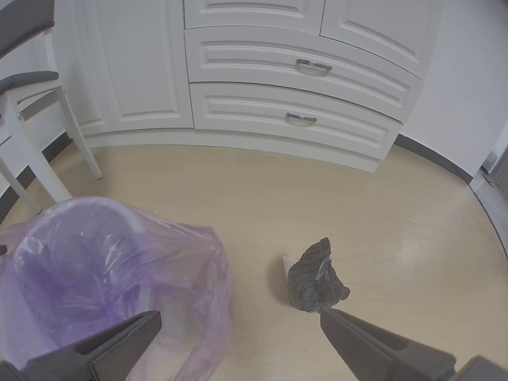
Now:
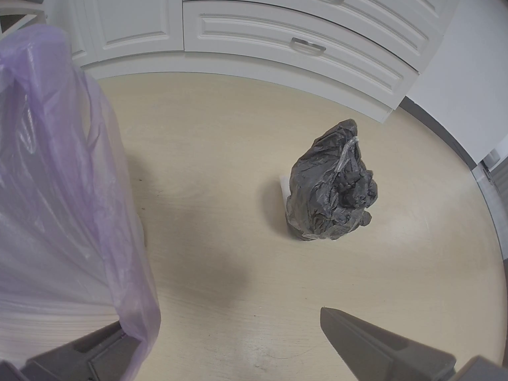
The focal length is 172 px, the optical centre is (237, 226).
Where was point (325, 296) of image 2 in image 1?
[319, 346]
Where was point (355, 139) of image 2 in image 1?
[328, 258]
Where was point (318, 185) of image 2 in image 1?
[304, 289]
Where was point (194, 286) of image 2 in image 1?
[225, 346]
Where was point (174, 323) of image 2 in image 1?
[212, 372]
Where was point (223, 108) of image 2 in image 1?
[233, 189]
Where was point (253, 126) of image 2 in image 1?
[259, 207]
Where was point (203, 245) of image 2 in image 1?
[229, 317]
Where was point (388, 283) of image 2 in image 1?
hidden
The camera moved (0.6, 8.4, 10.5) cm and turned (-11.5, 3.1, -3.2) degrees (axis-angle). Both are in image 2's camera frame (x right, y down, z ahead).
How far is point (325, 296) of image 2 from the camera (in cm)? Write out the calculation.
Same point in image 1: (319, 346)
Lens distortion: too large to triangulate
Depth ≈ 22.6 cm
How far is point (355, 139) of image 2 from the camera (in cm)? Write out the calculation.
Same point in image 1: (328, 258)
Lens distortion: too large to triangulate
Depth ≈ 13.0 cm
